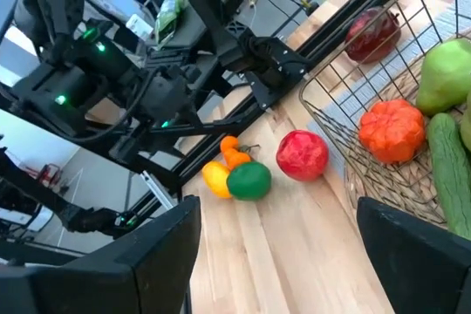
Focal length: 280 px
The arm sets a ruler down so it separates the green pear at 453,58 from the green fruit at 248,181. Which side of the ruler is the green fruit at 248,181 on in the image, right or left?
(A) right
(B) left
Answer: (B) left
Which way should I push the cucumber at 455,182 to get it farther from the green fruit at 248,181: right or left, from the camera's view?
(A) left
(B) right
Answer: (B) right
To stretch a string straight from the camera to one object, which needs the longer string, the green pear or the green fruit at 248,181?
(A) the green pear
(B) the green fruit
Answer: (B) the green fruit
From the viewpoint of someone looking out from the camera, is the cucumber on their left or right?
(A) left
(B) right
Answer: (B) right
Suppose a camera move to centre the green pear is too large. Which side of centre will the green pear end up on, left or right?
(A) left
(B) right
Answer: (A) left
